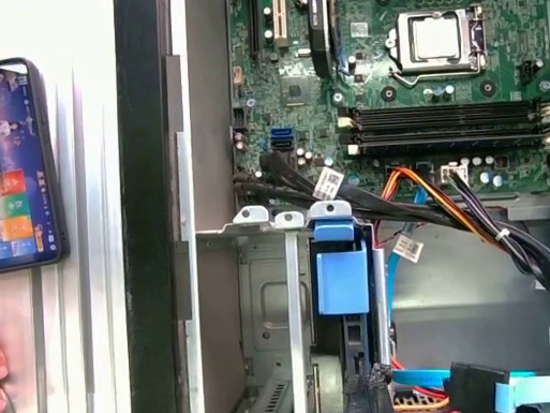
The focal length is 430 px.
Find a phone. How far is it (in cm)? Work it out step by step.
Pixel: (24, 162)
Opposite edges: (32, 62), (32, 266)
Size in pixels = 266 - 62 = 204 px
True size ≈ 16.4 cm
Depth = focal length * true size / size in pixels = 430 * 16.4 / 204 = 34.6 cm
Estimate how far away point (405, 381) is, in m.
0.219
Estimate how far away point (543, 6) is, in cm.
32.0
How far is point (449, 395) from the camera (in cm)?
12.7
